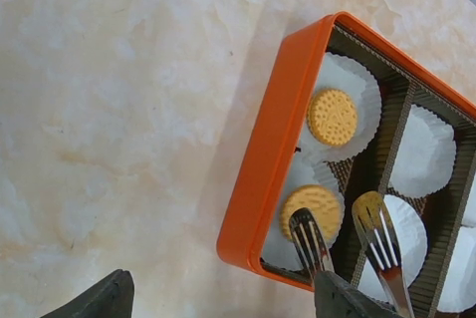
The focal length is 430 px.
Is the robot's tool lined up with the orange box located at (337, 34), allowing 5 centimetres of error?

no

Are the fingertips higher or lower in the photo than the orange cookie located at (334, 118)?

lower

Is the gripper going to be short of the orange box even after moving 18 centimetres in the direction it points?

yes

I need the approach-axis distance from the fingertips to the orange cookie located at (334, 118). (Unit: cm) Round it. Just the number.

22

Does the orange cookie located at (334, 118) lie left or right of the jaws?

right

